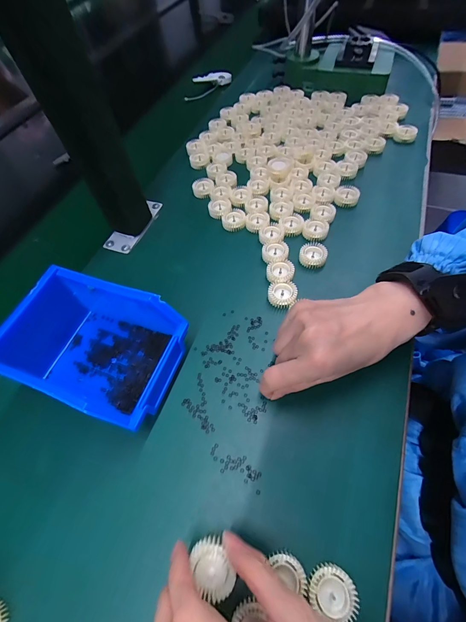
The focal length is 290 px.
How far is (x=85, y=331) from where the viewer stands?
31.9 cm

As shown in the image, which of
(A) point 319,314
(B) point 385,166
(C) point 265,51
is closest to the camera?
(A) point 319,314

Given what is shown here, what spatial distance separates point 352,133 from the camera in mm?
461

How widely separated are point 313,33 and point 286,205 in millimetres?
381

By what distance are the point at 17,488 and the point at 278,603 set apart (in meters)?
0.233

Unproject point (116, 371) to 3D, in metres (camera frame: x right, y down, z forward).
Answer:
(-0.118, 0.061, 0.292)

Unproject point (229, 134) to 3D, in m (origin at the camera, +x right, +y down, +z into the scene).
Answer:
(-0.006, -0.299, 0.492)

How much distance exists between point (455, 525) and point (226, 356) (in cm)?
20.8

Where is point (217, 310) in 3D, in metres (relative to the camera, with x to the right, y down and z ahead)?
(-0.017, -0.001, 0.326)

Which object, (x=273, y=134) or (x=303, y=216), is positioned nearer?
(x=303, y=216)

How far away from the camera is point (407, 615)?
0.259 metres

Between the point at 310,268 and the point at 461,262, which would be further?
the point at 310,268

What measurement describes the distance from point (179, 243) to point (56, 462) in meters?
0.274

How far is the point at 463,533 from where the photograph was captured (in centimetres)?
18.4

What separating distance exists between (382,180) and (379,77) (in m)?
0.240

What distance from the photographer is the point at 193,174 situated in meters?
0.454

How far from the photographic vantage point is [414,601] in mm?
255

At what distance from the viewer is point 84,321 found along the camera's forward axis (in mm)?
325

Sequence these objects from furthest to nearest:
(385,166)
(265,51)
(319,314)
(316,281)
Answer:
(265,51)
(385,166)
(316,281)
(319,314)

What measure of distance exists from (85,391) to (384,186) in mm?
456

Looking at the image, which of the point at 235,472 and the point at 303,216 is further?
the point at 303,216

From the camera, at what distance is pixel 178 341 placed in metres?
0.271

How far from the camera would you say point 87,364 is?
29.8 centimetres
